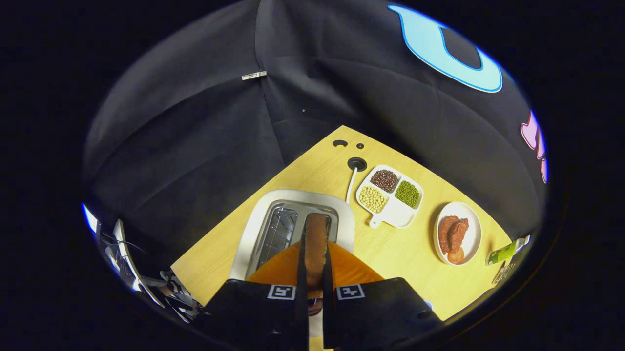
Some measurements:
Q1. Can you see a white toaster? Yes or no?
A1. yes

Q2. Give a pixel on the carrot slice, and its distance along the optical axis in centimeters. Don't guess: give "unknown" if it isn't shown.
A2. unknown

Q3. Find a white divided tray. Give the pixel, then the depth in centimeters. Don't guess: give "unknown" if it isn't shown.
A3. <398, 214>, 33.1 cm

